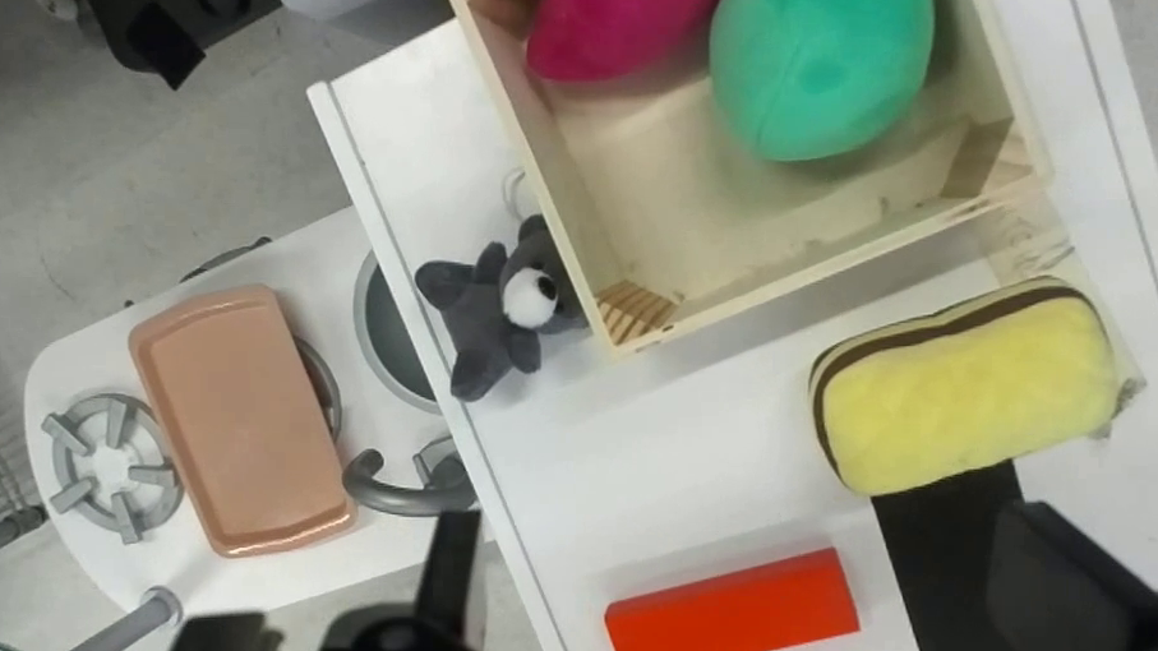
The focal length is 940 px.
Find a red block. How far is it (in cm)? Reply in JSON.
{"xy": [736, 615], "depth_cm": 35.2}
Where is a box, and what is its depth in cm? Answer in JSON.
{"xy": [704, 226], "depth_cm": 33.1}
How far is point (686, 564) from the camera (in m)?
0.367
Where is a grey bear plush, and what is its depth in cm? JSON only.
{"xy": [506, 308], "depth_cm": 31.9}
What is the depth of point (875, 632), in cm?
35.9
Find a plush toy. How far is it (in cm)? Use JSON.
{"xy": [965, 386], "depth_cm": 27.9}
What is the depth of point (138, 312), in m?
0.825
